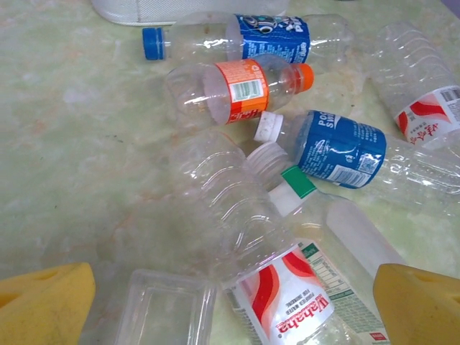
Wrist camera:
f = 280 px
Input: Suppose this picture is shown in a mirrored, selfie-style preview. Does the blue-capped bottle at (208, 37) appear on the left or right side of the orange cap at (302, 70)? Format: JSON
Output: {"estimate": "right"}
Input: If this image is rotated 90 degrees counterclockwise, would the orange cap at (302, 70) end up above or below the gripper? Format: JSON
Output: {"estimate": "above"}
